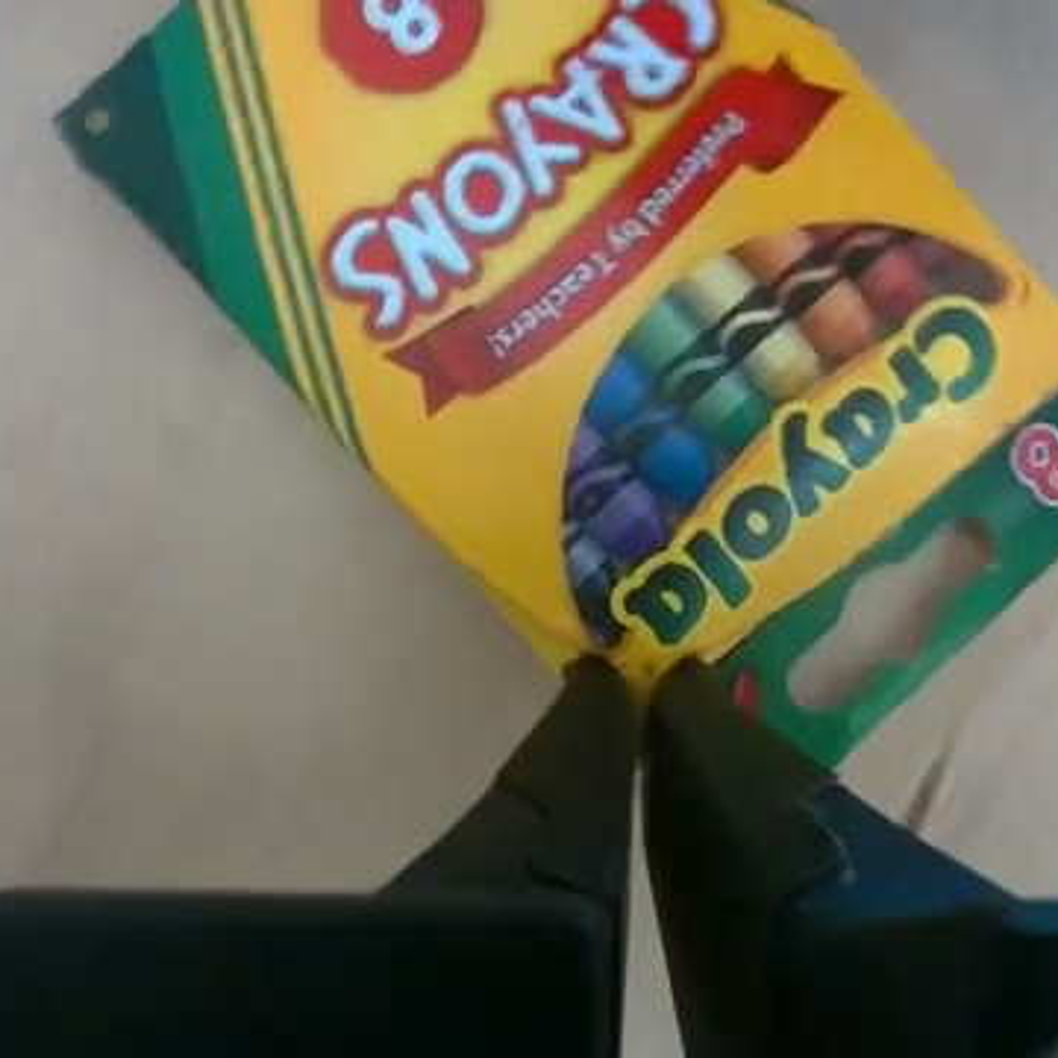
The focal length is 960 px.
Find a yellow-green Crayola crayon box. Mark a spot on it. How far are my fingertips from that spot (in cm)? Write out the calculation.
Where the fingertips would meet: at (628, 705), depth ≈ 11.0 cm
Yellow-green Crayola crayon box: at (680, 327), depth ≈ 9.8 cm
Forward = object depth - fingertip depth = 9.8 - 11.0 = -1.2 cm
Right of the fingertips ≈ 0.4 cm
Down from the fingertips ≈ -4.1 cm
Distance = √(forward² + right² + down²) = √((-1.2)² + 0.4² + (-4.1)²) = 4.3 cm
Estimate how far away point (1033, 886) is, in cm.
11.9
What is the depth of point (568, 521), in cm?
10.0
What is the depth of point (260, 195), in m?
0.099
